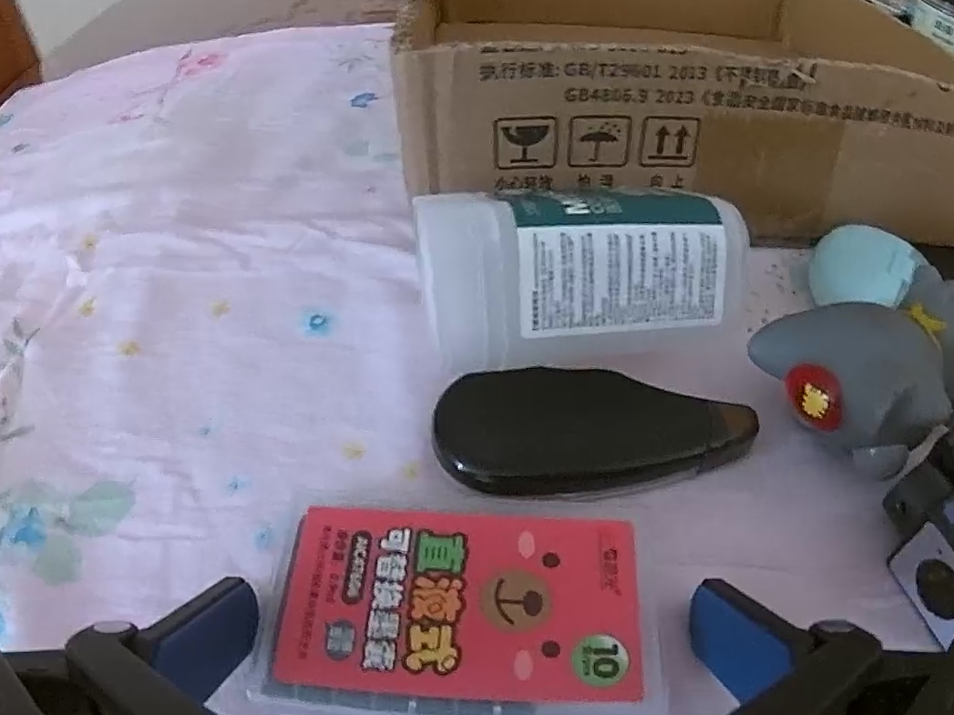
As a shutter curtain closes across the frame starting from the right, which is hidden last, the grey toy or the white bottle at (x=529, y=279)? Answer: The white bottle
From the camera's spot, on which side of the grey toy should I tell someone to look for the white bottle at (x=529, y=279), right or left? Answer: Left
